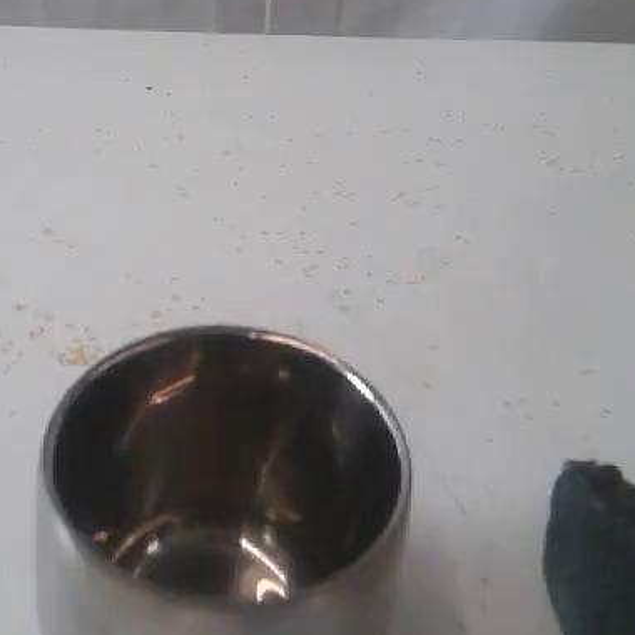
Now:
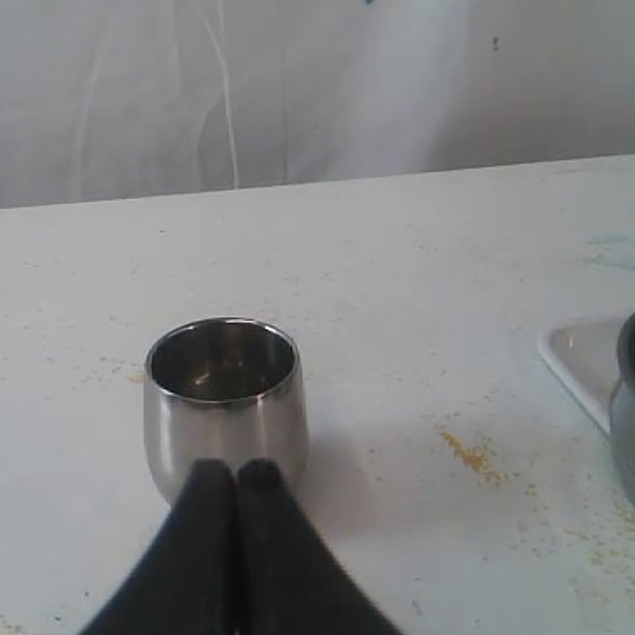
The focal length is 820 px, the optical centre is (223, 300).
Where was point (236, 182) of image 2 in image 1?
[267, 25]
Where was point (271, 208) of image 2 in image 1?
[319, 70]
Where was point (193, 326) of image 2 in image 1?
[166, 342]
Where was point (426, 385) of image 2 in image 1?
[582, 438]
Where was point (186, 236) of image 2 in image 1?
[186, 101]
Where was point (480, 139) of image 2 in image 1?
[627, 1]
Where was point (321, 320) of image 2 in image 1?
[393, 277]
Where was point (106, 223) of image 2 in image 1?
[69, 64]
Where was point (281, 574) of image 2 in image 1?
on the gripper
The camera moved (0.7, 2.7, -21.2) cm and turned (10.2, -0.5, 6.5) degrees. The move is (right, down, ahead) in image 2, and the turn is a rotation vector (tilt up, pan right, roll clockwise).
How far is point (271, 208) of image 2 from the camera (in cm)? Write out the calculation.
In image 1: (319, 70)
Lens distortion: small
With the camera's turn undone = (319, 70) rotated by (-10.2, 0.5, -6.5) degrees = (305, 212)
Shift in x = 305 - 271 = 34 px
Pixels from centre = 305 - 223 = 82 px
Depth = (focal length * move right - pixels from centre * move ahead) / shift = (820 * 0.7 - 82 * (-21.2)) / 34 = (574 - (-1738.4)) / 34 = 2312.4 / 34 = 68.0 cm
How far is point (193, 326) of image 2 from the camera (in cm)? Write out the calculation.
In image 1: (166, 342)
Lens distortion: small
With the camera's turn undone = (166, 342) rotated by (-10.2, 0.5, -6.5) degrees = (185, 497)
Shift in y = 497 - 326 = 171 px
Pixels from centre = 497 - 300 = 197 px
Depth = (focal length * move down - pixels from centre * move ahead) / shift = (820 * 2.7 - 197 * (-21.2)) / 171 = (2214 - (-4176.4)) / 171 = 6390.4 / 171 = 37.4 cm
